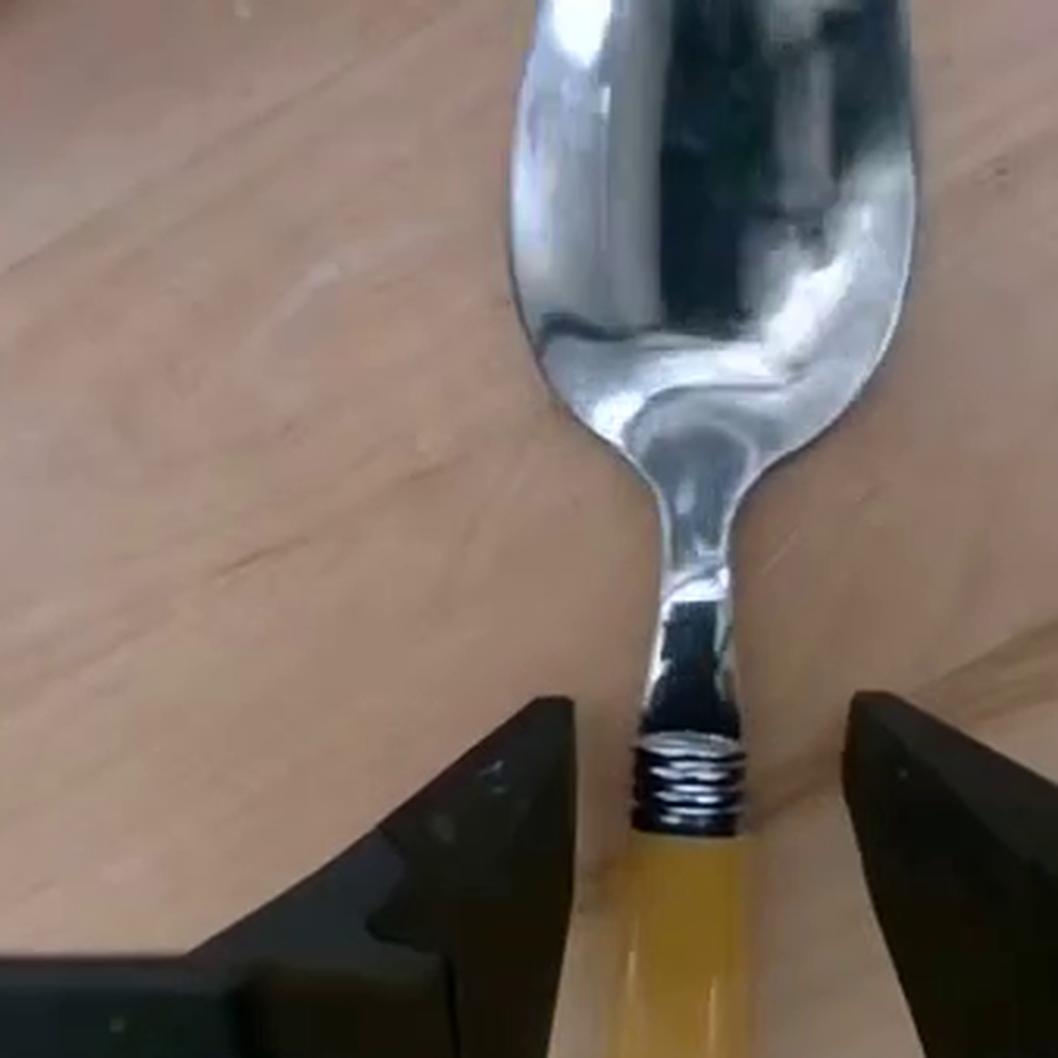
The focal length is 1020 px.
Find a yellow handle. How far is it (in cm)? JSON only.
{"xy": [683, 1000], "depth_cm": 10.9}
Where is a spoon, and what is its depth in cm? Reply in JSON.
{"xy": [712, 129], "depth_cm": 10.8}
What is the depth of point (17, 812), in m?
0.12
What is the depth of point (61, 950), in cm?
12.4
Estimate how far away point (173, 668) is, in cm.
11.9
